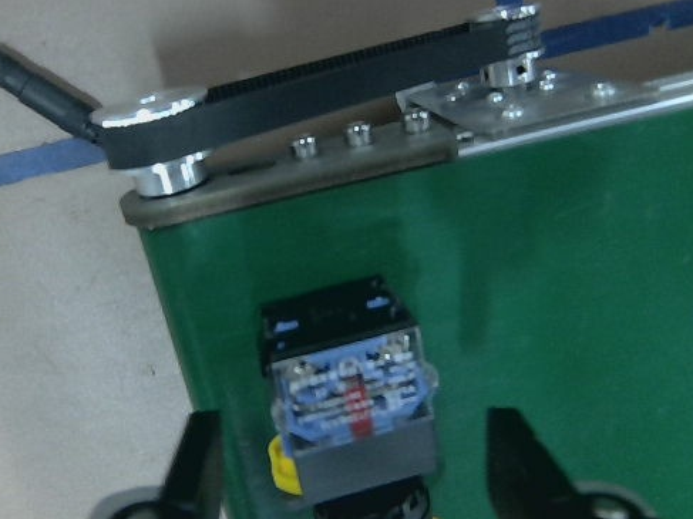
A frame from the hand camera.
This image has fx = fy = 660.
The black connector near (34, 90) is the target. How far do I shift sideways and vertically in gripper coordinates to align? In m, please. 0.095 m left, 0.088 m up.
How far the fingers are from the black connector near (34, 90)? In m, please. Approximately 0.140 m.
